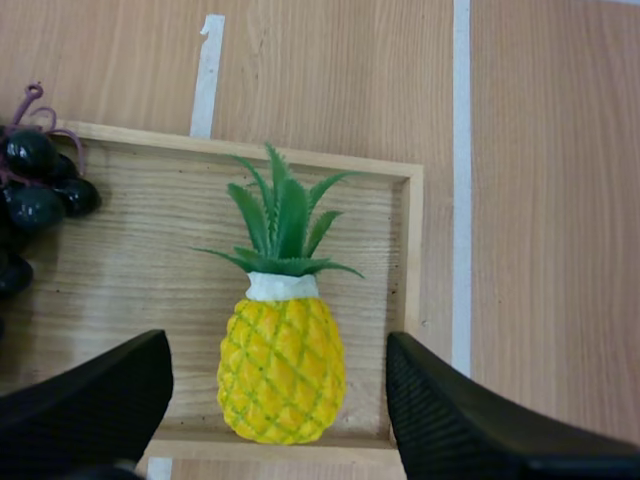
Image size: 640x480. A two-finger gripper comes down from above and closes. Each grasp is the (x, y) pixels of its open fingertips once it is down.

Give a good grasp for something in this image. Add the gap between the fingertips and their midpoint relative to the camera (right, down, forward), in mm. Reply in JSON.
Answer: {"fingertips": [[209, 285], [374, 292]], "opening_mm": 81, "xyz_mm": [-14, 22, 190]}

